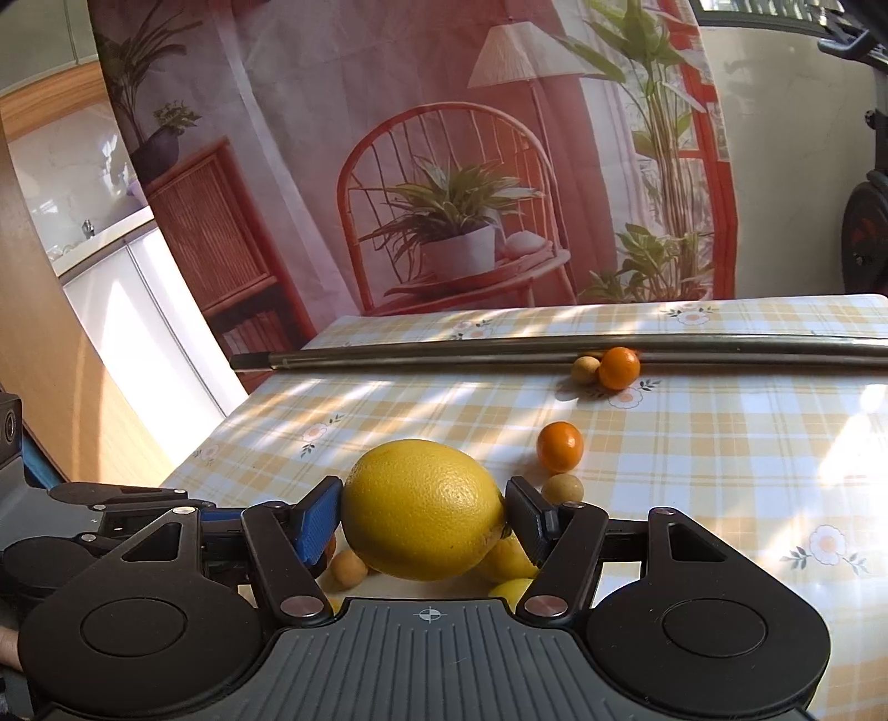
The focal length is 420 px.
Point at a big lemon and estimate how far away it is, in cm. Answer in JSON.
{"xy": [423, 514], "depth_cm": 11.3}
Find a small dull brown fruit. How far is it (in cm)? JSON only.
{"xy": [347, 567], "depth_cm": 24.6}
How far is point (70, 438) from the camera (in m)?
0.81
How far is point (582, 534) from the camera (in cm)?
8.2
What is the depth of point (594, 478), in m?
0.27
